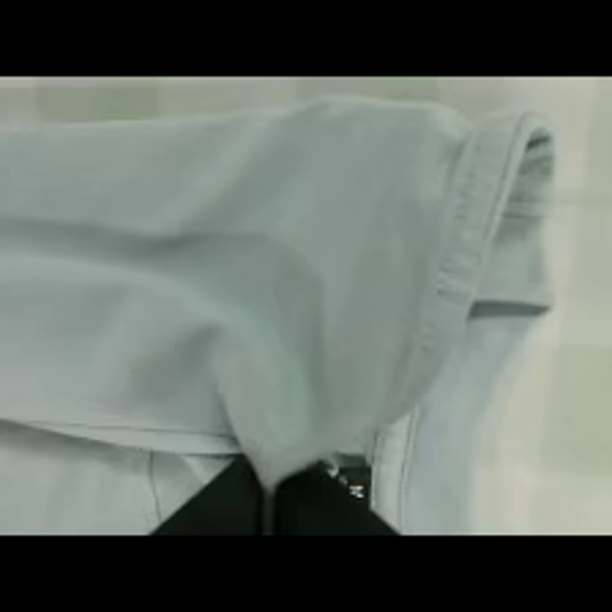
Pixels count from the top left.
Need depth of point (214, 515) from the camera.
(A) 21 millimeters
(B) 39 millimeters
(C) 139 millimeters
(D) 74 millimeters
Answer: (C)
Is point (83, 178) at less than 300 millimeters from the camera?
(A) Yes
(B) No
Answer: (A)
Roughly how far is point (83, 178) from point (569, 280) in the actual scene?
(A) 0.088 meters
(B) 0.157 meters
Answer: (B)
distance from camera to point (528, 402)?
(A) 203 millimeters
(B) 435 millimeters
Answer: (A)
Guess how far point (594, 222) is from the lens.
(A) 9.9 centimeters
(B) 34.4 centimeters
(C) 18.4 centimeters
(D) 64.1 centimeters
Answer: (C)
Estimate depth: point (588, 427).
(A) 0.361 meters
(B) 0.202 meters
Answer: (B)
